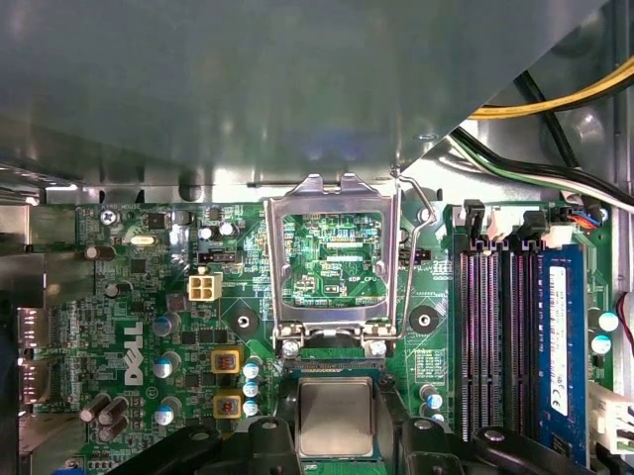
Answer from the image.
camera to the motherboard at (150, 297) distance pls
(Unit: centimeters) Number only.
16.4
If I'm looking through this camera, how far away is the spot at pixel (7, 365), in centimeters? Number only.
10.9
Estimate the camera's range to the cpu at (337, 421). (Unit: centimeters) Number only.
15.3
